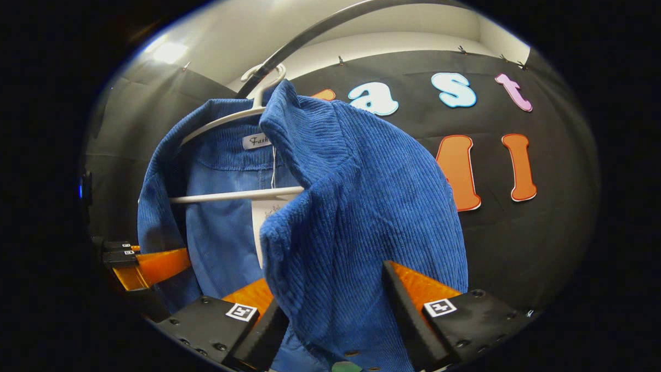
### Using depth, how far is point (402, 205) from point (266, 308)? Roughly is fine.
It's about 15 centimetres.

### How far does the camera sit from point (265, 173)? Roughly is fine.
I'd say 19 centimetres.

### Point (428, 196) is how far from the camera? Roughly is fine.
15 centimetres from the camera.

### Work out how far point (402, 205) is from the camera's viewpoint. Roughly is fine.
15 centimetres from the camera.

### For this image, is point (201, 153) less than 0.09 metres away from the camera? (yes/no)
no

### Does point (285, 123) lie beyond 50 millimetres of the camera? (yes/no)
yes

